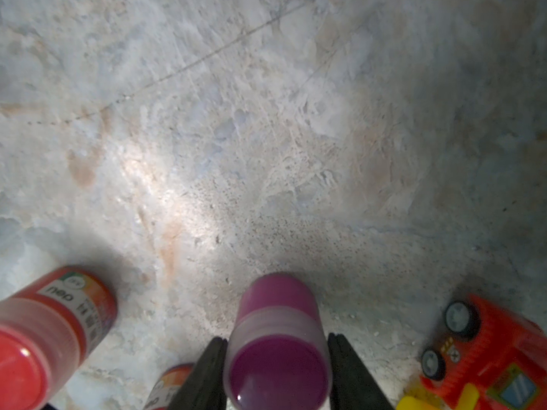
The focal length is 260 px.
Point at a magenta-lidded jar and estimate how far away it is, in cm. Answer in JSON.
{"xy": [278, 377], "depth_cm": 7.4}
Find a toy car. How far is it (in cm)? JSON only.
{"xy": [495, 352], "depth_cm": 9.3}
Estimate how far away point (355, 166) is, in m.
0.10
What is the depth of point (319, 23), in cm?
8.6
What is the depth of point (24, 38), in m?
0.09
